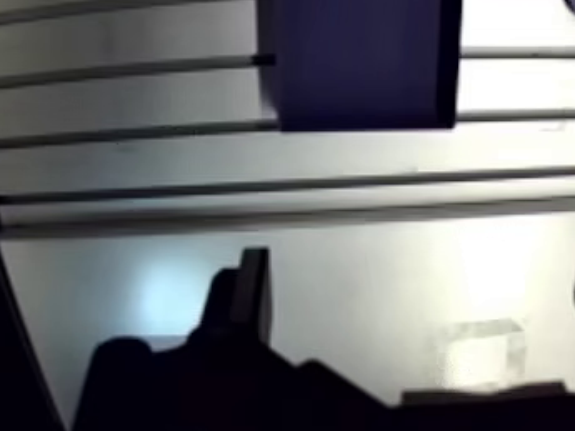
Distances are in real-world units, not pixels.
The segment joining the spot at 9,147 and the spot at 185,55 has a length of 0.167 m.
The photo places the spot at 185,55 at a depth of 0.444 m.
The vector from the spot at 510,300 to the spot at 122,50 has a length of 0.384 m.
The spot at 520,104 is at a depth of 0.463 m.
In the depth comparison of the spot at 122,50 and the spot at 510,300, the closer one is the spot at 122,50.
